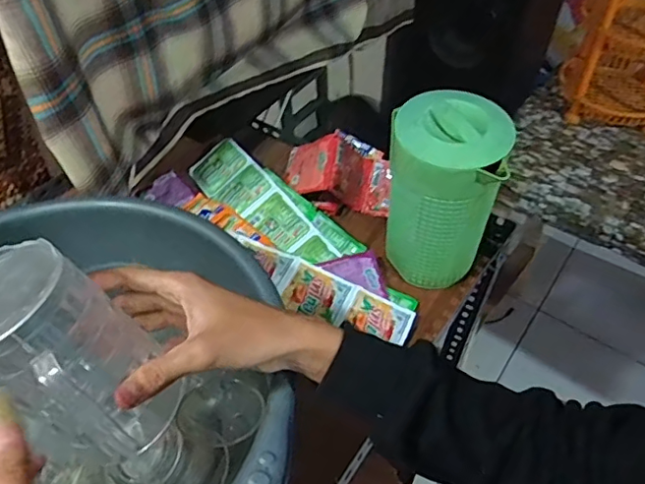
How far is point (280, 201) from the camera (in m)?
0.664
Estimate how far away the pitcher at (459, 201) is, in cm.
57.9
